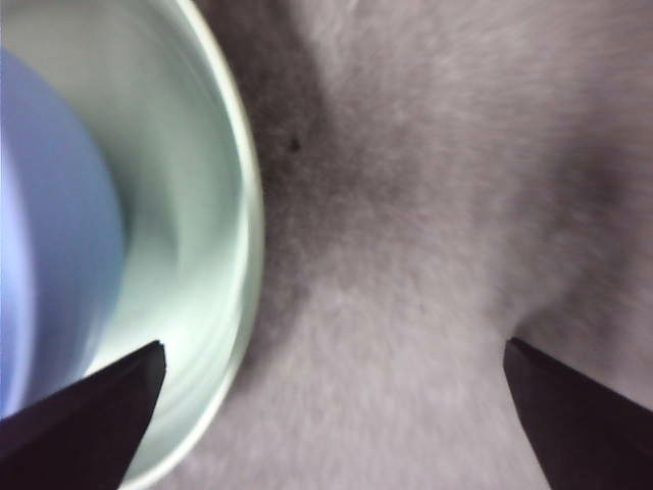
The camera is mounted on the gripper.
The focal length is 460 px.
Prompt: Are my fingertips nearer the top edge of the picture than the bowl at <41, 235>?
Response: No.

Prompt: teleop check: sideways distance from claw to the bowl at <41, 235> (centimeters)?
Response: 6.9 centimeters to the left.

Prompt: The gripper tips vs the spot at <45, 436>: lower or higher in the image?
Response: Higher.

